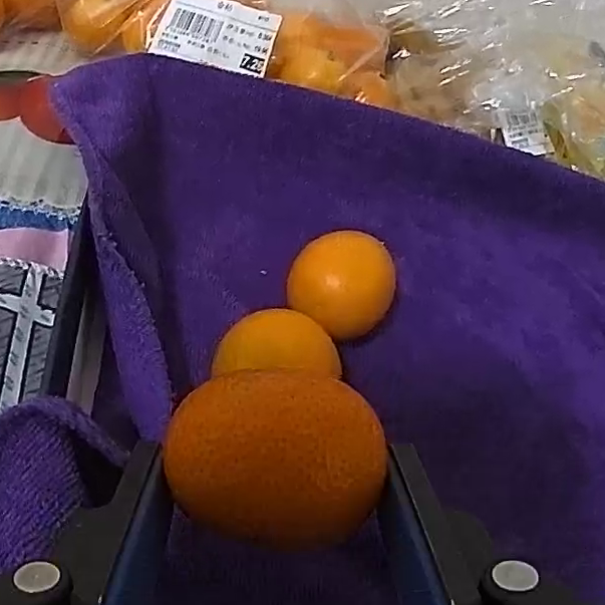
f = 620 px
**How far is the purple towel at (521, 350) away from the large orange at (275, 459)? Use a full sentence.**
The distance separating the purple towel at (521, 350) and the large orange at (275, 459) is roughly 15.1 cm.

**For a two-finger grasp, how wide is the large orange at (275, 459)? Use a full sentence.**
The estimated width of the large orange at (275, 459) is 3.8 cm.

